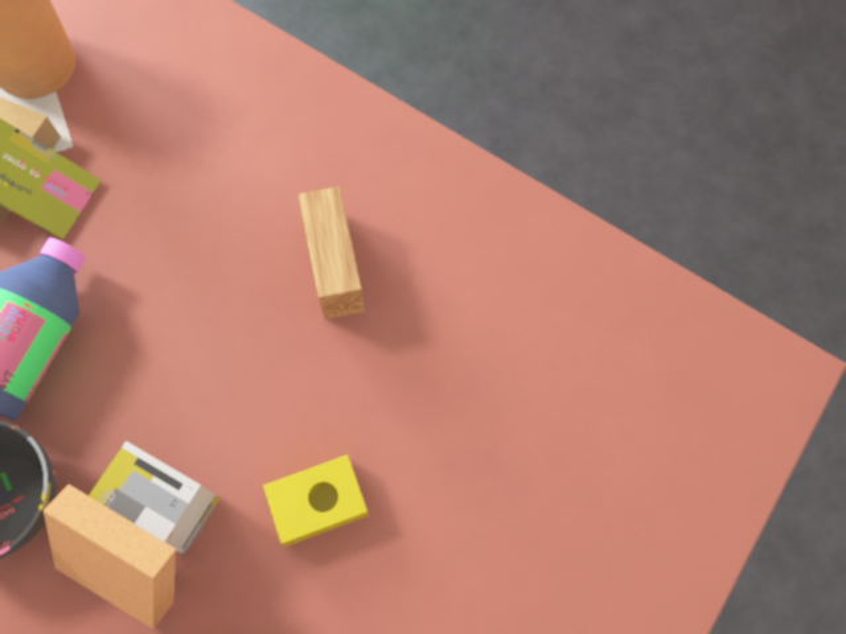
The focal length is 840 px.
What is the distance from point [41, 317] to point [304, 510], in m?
0.235

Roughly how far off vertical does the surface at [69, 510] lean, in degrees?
65

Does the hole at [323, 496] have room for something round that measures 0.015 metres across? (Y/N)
Y.

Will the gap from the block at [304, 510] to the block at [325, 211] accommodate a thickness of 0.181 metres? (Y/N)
N.

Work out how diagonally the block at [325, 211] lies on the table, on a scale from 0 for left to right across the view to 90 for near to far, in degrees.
77

